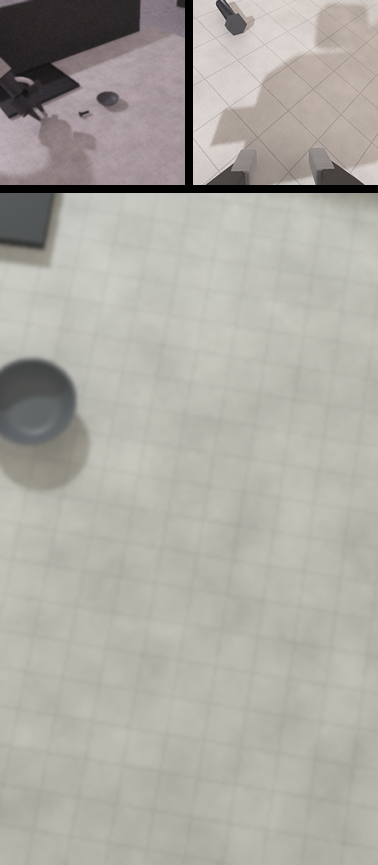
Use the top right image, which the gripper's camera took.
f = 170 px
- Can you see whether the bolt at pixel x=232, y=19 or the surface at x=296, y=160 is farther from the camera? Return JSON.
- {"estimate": "bolt at pixel x=232, y=19"}
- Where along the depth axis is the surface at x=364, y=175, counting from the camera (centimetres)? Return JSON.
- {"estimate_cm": 10.8}
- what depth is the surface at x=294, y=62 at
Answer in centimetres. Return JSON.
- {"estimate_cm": 14.6}
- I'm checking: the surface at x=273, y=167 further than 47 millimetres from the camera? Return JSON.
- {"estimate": true}
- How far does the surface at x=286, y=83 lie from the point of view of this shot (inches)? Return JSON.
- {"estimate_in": 5.3}
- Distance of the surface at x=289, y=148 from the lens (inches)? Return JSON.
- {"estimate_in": 4.3}
